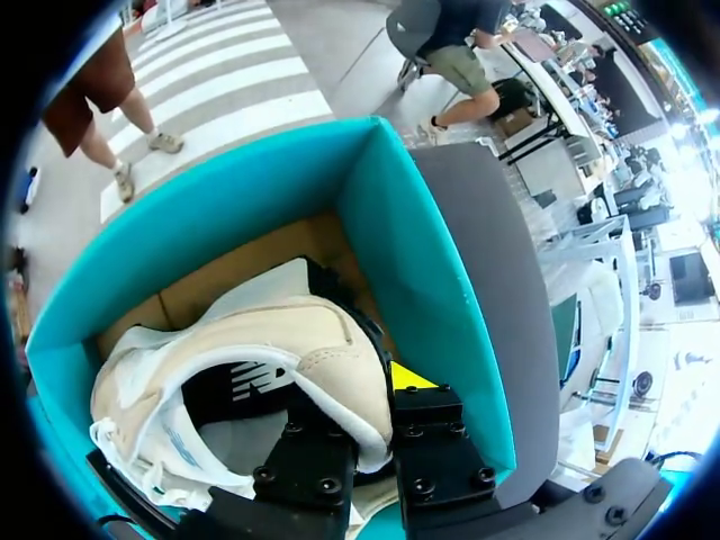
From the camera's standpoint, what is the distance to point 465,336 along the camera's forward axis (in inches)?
5.27

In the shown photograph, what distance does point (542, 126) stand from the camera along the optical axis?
1.204 m

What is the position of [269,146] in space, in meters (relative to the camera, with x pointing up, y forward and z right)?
(0.061, 0.091, -0.050)

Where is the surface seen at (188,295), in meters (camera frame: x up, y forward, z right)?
(-0.018, 0.178, -0.183)

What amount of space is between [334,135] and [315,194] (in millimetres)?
78

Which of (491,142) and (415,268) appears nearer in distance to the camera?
(415,268)

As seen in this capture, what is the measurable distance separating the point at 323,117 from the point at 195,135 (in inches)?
28.32

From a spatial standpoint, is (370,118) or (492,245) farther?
(492,245)

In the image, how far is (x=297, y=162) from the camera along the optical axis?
0.386 feet

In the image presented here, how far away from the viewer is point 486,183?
0.333 meters

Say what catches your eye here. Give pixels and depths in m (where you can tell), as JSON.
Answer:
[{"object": "box walls", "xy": [416, 249], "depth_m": 0.140}, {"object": "cream sneaker", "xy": [282, 339]}]

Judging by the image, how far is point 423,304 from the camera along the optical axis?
163mm

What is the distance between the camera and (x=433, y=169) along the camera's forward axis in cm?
29.9

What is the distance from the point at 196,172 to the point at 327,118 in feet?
4.231

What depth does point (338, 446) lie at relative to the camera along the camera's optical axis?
0.197 ft

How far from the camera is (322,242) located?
22.9 cm

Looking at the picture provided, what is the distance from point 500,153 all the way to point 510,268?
1.715 metres

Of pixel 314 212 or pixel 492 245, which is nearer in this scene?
pixel 314 212
